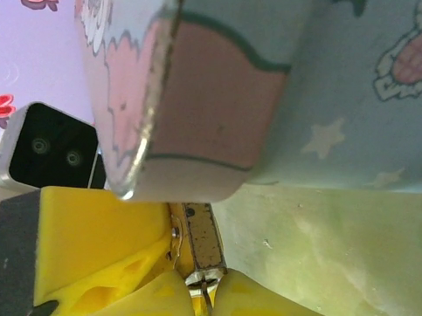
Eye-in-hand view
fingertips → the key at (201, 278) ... 0.010 m
